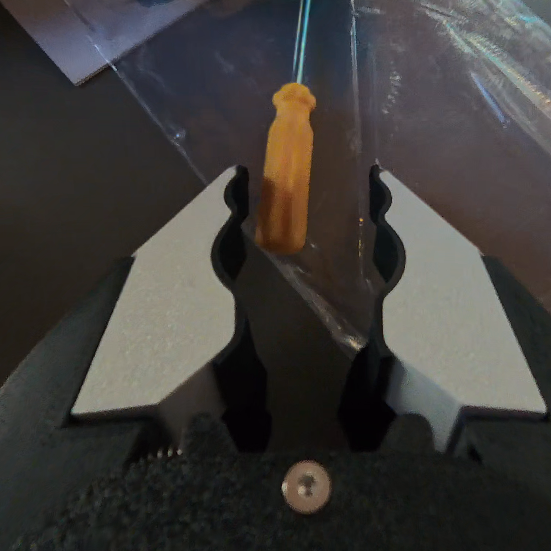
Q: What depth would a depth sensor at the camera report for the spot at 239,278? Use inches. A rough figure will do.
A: around 6 in
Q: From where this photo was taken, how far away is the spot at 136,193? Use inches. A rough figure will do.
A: around 6 in
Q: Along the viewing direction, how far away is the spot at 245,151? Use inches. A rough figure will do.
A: around 6 in
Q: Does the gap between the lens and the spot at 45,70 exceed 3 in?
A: yes
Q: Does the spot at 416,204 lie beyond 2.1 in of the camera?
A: yes
